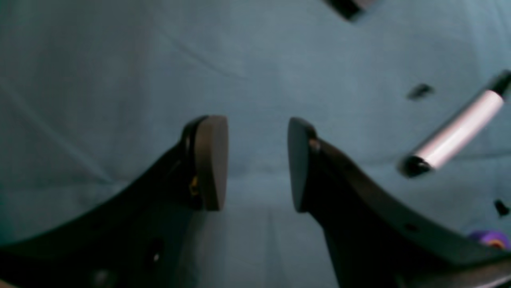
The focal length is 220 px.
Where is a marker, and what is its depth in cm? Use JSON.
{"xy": [455, 132], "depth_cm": 19.1}
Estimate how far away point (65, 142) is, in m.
0.178
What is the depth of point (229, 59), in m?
0.198
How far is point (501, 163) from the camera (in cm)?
19.7
